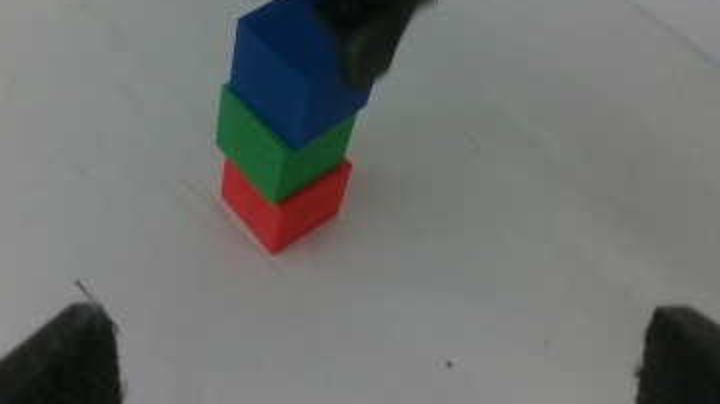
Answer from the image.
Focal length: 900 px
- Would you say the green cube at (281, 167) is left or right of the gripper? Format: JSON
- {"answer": "left"}
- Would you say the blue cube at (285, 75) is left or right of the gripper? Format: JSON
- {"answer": "left"}
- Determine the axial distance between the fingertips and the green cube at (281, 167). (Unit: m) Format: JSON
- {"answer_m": 0.311}
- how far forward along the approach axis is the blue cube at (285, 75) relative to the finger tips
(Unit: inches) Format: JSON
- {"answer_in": 11.4}
